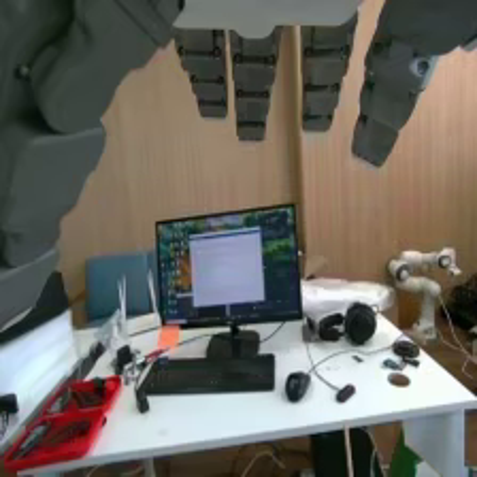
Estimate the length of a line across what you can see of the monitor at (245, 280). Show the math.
Physical size ≈ 53.1 cm
Edges: (161, 290), (298, 275)
Apparent size = sqrt((298 - 161)^2 + (290 - 275)^2) = 138 px
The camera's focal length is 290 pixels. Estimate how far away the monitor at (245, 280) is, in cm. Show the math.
Distance = focal length * physical size / apparent size = 290 * 53.1 / 138 = 111.6 cm
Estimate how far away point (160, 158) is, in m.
2.826
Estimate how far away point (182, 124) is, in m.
2.801
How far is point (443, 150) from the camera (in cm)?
276.2
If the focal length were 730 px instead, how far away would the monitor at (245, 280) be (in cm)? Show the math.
Distance = focal length * physical size / apparent size = 730 * 53.1 / 138 = 280.9 cm
